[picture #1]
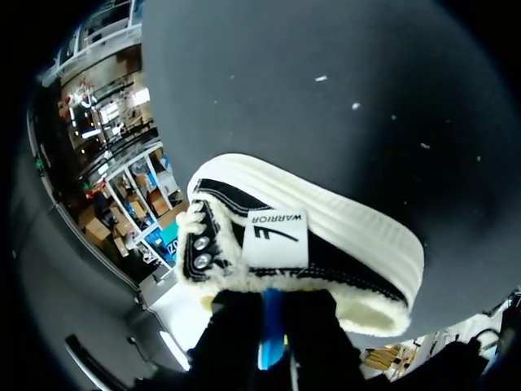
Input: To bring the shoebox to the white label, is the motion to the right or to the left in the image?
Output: right
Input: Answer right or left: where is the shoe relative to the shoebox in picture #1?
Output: right
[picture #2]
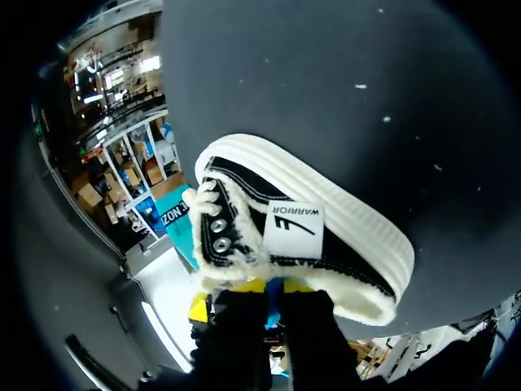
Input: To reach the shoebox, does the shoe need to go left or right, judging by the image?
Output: left
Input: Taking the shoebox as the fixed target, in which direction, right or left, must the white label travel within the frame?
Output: left
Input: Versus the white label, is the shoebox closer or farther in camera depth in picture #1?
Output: farther
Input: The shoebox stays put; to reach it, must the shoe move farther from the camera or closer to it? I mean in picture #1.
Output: farther
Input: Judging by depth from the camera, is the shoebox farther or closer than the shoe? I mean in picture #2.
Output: farther
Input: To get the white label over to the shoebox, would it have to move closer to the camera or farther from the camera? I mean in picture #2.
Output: farther
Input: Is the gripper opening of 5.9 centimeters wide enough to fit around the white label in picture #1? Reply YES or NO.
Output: YES
